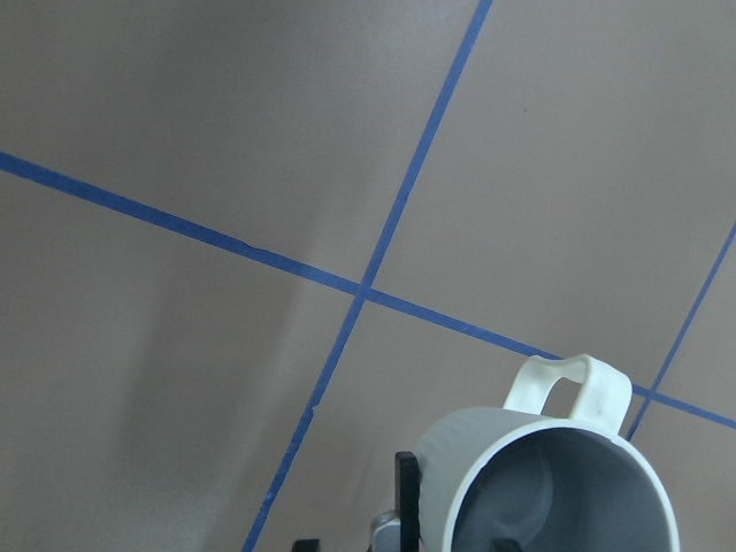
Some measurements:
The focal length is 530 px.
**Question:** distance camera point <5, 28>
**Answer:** 28.9 cm.

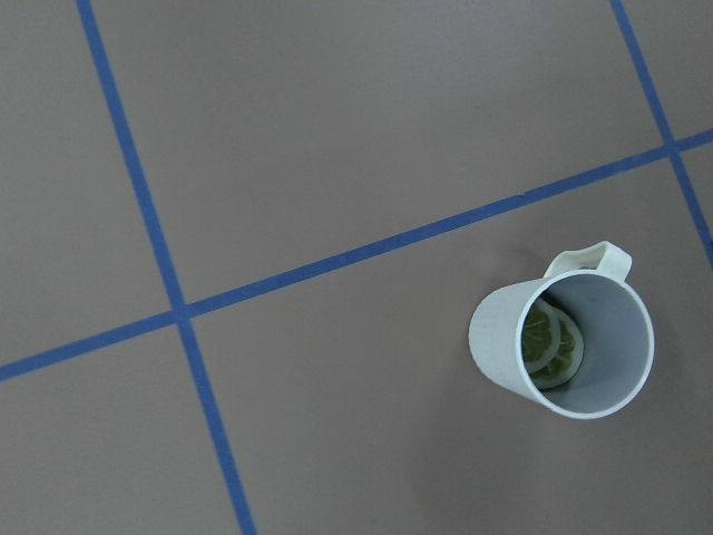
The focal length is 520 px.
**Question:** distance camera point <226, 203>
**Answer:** 37.6 cm.

